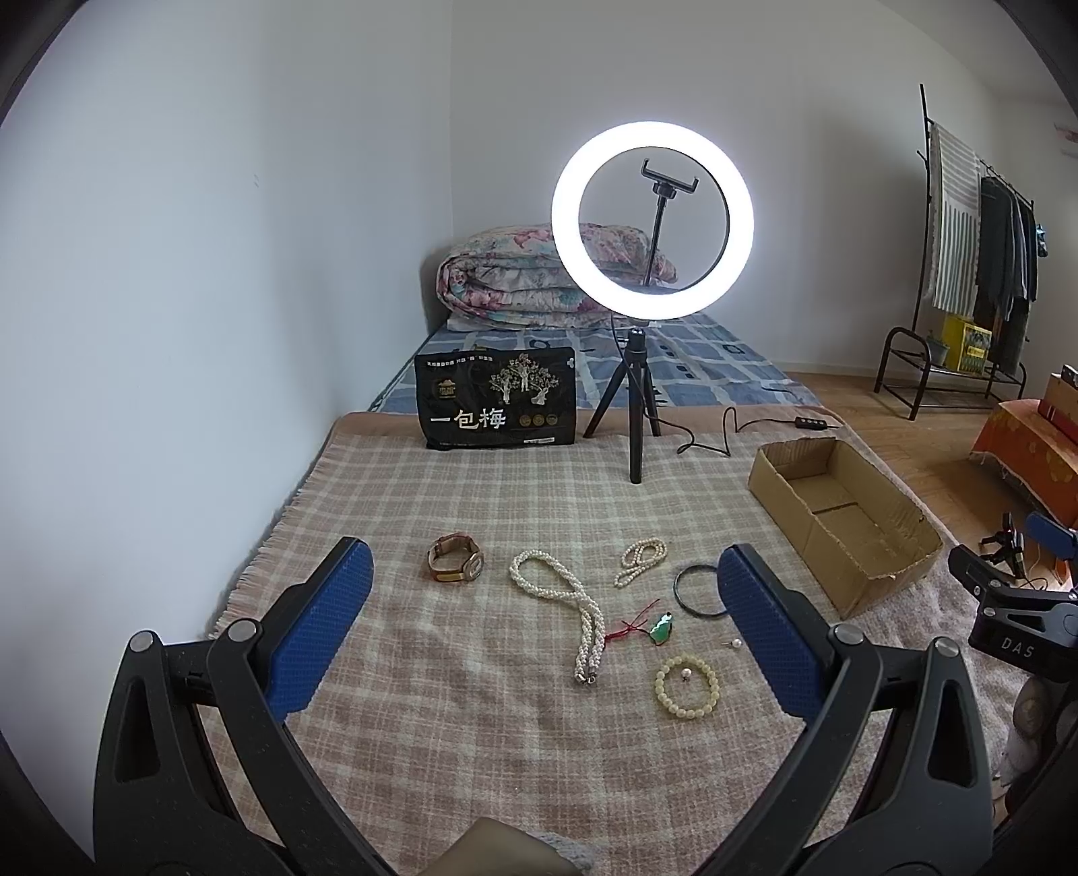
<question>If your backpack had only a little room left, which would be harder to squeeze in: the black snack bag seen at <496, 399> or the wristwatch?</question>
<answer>the black snack bag</answer>
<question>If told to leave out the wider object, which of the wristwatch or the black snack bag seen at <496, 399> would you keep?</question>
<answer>the wristwatch</answer>
